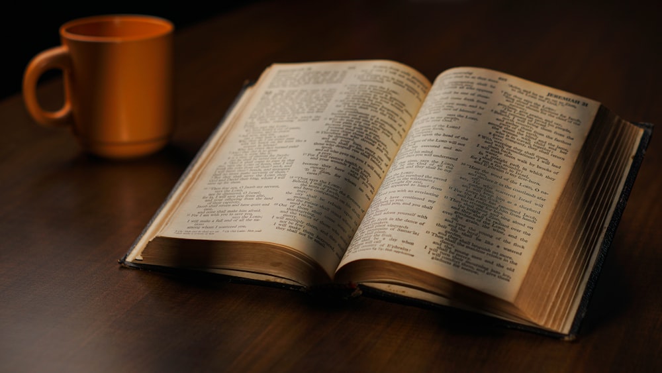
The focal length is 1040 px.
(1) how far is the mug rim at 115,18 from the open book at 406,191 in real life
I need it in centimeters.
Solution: 31.6
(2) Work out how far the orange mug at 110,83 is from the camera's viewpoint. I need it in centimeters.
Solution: 74.1
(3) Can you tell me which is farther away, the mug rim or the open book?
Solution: mug rim
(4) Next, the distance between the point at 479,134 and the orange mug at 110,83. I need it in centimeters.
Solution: 27.3
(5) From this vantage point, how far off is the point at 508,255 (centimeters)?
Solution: 57.3
